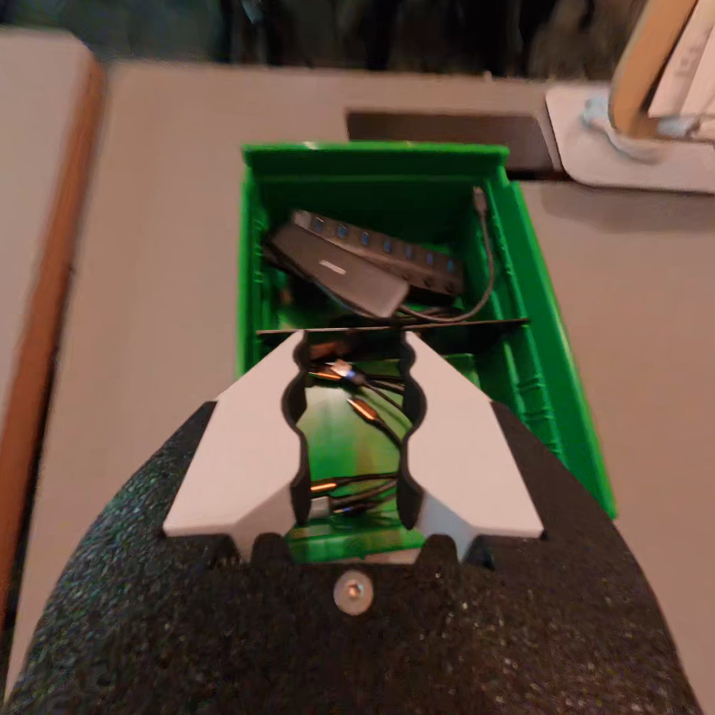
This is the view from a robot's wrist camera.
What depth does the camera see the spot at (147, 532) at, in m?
0.060 m.
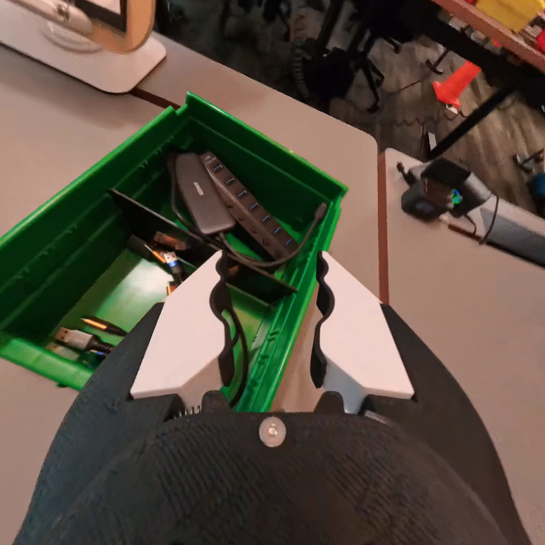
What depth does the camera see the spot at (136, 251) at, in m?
0.266 m.
